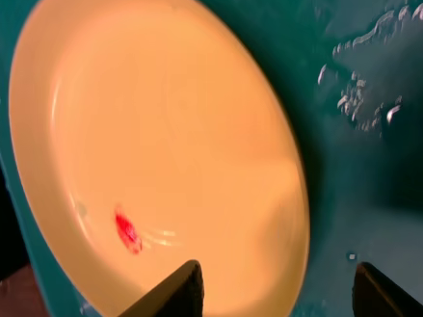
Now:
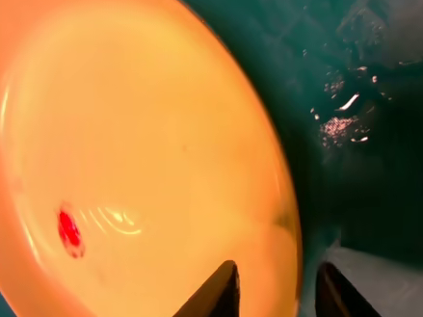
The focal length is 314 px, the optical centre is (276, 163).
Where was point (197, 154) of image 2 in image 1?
[198, 135]
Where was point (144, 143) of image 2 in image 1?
[156, 131]
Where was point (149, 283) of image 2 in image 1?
[174, 254]
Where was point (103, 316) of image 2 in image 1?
[140, 289]
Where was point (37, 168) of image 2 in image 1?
[75, 167]
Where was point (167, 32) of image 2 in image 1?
[163, 36]
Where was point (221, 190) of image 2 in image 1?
[221, 162]
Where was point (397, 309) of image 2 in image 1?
[379, 249]
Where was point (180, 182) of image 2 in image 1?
[188, 161]
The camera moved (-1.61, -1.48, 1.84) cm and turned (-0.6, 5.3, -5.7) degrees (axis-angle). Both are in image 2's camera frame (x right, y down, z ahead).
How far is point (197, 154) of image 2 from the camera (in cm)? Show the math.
Same point in image 1: (198, 135)
Lens distortion: small
Without the rotation = (198, 135) rotated by (0.6, -5.3, 5.7) degrees = (170, 122)
Disparity in y = 122 − 154 = -32 px
Pixels from centre = 122 − 163 = -41 px
Depth = (focal length × move down − pixels from centre × move ahead) ÷ disparity = (314 × (-1.48) − (-41) × 1.84) ÷ (-32) = (-464.72 − (-75.44)) ÷ (-32) = -389.28 ÷ (-32) = 12.2 cm
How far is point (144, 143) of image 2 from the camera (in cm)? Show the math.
Same point in image 1: (156, 131)
Lens distortion: small
Without the rotation = (156, 131) rotated by (0.6, -5.3, 5.7) degrees = (125, 113)
Disparity in y = 113 − 143 = -30 px
Pixels from centre = 113 − 163 = -50 px
Depth = (focal length × move down − pixels from centre × move ahead) ÷ disparity = (314 × (-1.48) − (-50) × 1.84) ÷ (-30) = (-464.72 − (-92)) ÷ (-30) = -372.72 ÷ (-30) = 12.4 cm
